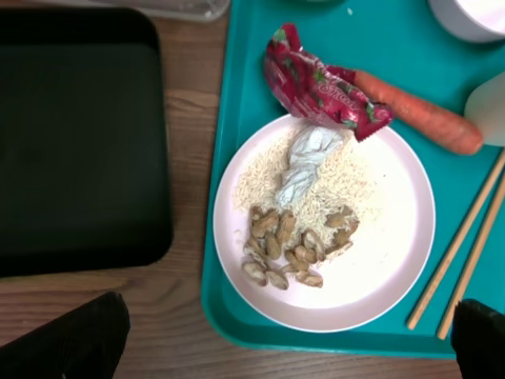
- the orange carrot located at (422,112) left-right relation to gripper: right
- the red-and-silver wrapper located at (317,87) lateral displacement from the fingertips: 1.8 cm right
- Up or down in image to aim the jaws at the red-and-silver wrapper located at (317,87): up
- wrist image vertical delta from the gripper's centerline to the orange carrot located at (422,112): 0.5 cm up
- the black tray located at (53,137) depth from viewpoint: 27.3 cm
